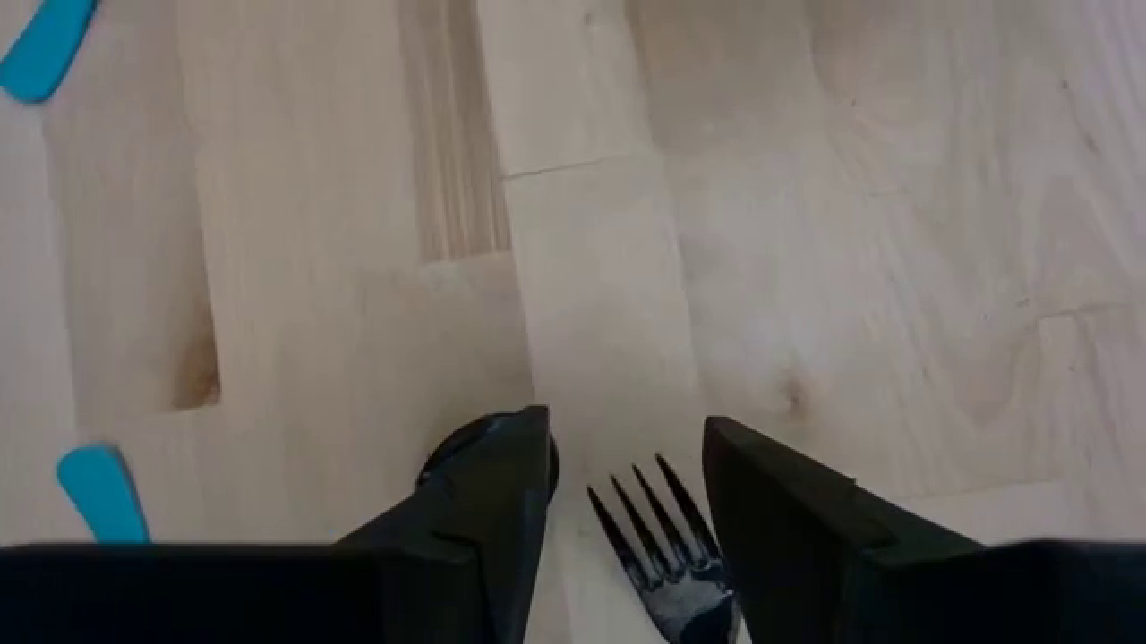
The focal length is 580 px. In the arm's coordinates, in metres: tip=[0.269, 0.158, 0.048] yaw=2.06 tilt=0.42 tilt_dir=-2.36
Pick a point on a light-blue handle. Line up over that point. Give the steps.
Light-blue handle: pixel (38, 59)
Spot straight below the gripper: (638, 397)
Gap right in the picture ≈ -0.183 m
Gap up in the picture ≈ 0.103 m
Picture right, in the arm's axes = (cos(yaw), sin(yaw)) = (cos(2.06), sin(2.06)) = (-0.470, 0.883)
Picture up, in the arm's axes = (-sin(yaw), cos(yaw)) = (-0.883, -0.470)
Move = gap right · picture right + gap up · picture up = -0.183 · (-0.470, 0.883) + 0.103 · (-0.883, -0.470) = (-0.005, -0.210) m
Goal = tip + move = (0.269, 0.158) + (-0.005, -0.210) = (0.264, -0.052) m
Distance to move = √((-0.005)² + (-0.210)²) = 0.210 m
Lined up already (within 0.02 m)? 0.210 ≥ 0.02, so no
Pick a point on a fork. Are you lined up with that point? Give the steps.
Fork: pixel (686, 593)
Spot straight below the gripper: (638, 397)
Gap right in the picture ≈ 0.013 m
Gap up in the picture ≈ -0.054 m
Picture right, in the arm's axes = (cos(yaw), sin(yaw)) = (cos(2.06), sin(2.06)) = (-0.470, 0.883)
Picture up, in the arm's axes = (-sin(yaw), cos(yaw)) = (-0.883, -0.470)
Move = gap right · picture right + gap up · picture up = 0.013 · (-0.470, 0.883) + (-0.054) · (-0.883, -0.470) = (0.042, 0.037) m
Goal = tip + move = (0.269, 0.158) + (0.042, 0.037) = (0.311, 0.195) m
Distance to move = √(0.042² + 0.037²) = 0.056 m
Lined up (within 0.02 m)? 0.056 ≥ 0.02, so no
